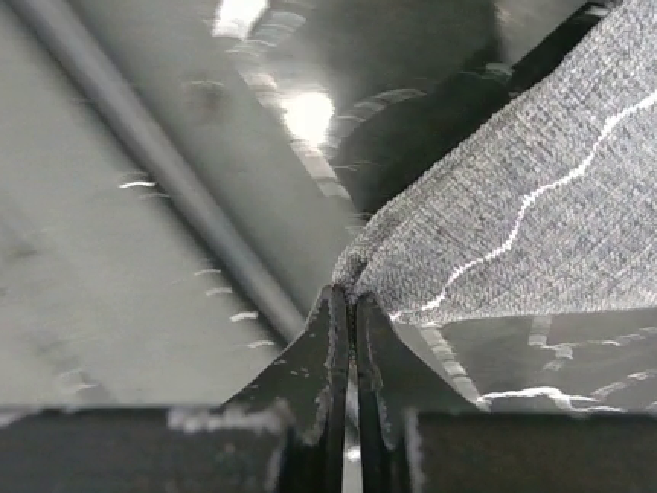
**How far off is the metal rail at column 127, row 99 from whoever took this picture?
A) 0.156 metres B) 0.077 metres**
A)

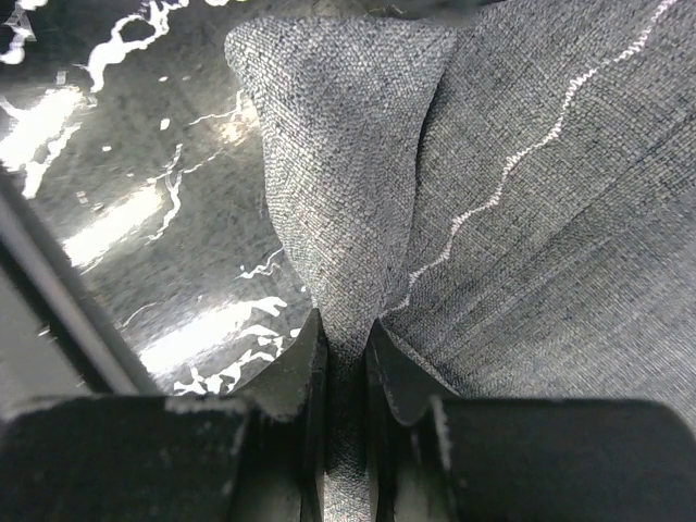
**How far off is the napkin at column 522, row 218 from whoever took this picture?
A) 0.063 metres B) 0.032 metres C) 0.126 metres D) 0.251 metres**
C)

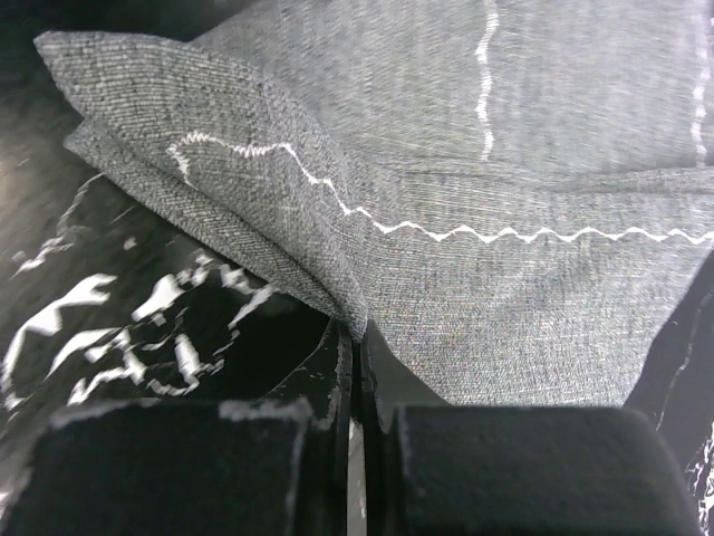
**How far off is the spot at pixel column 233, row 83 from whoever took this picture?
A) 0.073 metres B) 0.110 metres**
B)

